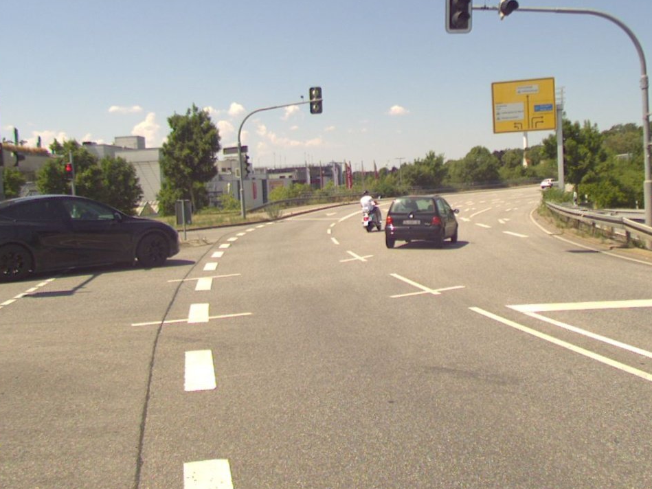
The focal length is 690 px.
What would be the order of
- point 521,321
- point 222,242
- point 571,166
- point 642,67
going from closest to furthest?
1. point 521,321
2. point 642,67
3. point 222,242
4. point 571,166

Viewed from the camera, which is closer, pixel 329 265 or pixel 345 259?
pixel 329 265

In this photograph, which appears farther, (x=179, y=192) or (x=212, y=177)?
(x=179, y=192)

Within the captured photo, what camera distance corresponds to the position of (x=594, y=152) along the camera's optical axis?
55580 mm

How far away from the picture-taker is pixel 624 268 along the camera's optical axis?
45.6 ft

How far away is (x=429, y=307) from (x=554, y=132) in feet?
131

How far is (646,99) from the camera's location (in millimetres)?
15878

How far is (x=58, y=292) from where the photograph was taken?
12.6 m

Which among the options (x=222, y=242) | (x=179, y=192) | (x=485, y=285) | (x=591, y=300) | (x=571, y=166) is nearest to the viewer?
(x=591, y=300)

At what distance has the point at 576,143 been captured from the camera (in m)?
55.9

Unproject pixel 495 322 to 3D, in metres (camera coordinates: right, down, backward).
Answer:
(2.03, 0.90, -8.22)

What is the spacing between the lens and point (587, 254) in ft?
58.1

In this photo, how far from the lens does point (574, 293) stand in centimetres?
1058

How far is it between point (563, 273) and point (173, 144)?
39878mm

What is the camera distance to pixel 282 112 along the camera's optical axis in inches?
1417

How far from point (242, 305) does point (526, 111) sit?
133 ft

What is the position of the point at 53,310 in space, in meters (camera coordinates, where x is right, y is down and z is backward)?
(-4.01, 0.95, -10.31)

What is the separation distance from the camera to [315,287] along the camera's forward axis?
12.0 m

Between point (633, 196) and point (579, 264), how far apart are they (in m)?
58.8

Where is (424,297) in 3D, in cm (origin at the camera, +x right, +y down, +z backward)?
(150, 77, -1043)

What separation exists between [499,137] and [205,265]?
3466 centimetres

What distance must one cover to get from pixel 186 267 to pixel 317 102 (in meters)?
21.4
